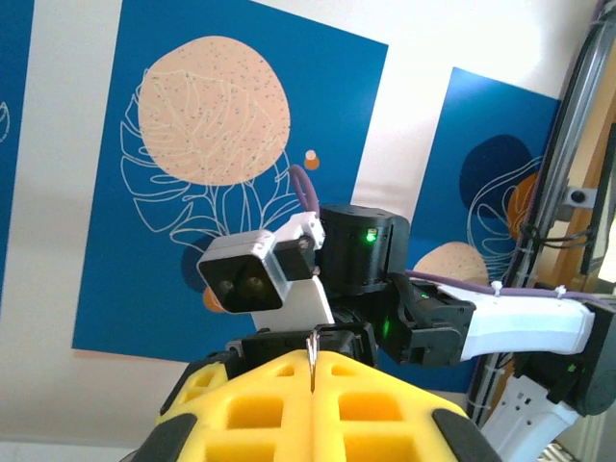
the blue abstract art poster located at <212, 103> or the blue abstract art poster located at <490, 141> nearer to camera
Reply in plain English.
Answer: The blue abstract art poster located at <212, 103>, it seems.
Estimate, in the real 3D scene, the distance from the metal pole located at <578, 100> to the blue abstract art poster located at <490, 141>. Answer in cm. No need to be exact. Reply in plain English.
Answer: Somewhere around 17 cm.
